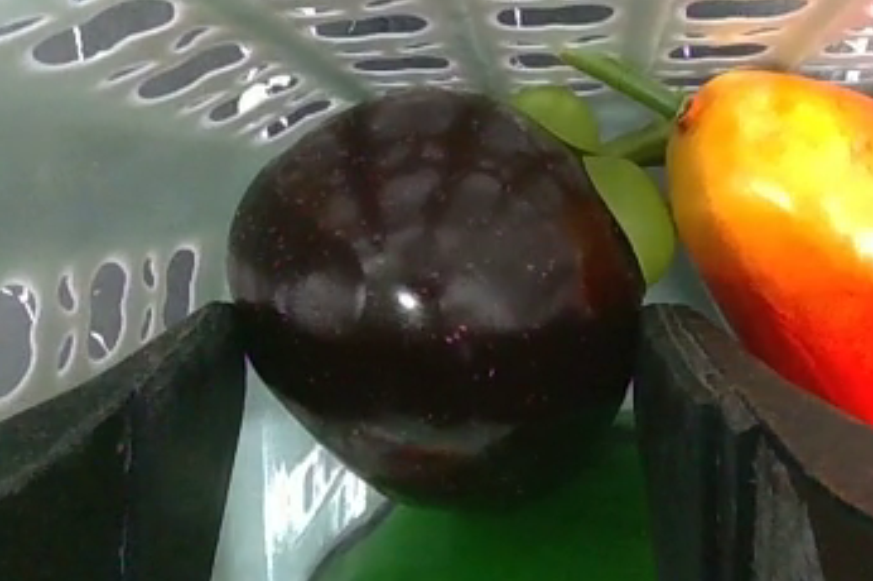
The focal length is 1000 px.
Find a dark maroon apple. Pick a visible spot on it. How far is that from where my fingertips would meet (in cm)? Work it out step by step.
Where the fingertips would meet: at (444, 323), depth ≈ 14.9 cm
Dark maroon apple: at (437, 279), depth ≈ 12.3 cm
Forward = object depth - fingertip depth = 12.3 - 14.9 = -2.6 cm
Right of the fingertips ≈ 0.1 cm
Down from the fingertips ≈ -0.8 cm
Total distance = sqrt(forward^2 + right^2 + down^2) = sqrt((-2.6)^2 + 0.1^2 + (-0.8)^2) = 2.7 cm
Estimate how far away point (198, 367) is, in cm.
12.1
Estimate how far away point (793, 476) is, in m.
0.08
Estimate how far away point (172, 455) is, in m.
0.11
